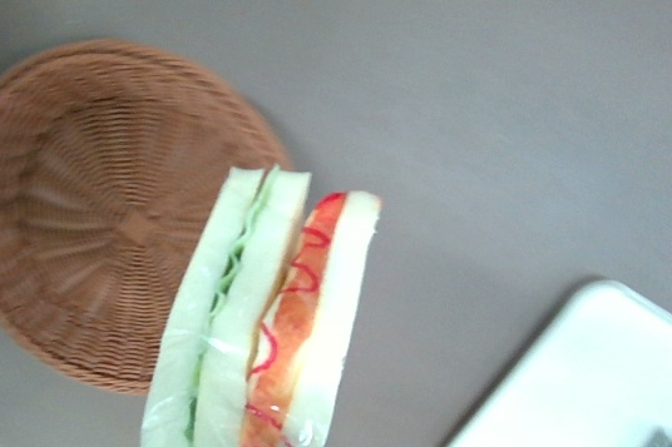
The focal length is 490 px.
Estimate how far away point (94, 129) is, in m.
0.406
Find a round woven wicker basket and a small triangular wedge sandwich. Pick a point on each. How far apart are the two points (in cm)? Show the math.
Round woven wicker basket: pixel (95, 154), depth ≈ 41.3 cm
Small triangular wedge sandwich: pixel (257, 333), depth ≈ 11.6 cm
Offset across the image ≈ 20.2 cm
Depth offset = 41.3 − 11.6 = 29.7 cm
Total distance = √(offset across the image² + depth offset²) = √(20.2² + 29.7²) = 35.9 cm
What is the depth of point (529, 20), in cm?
38.3
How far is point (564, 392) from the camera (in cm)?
49.3
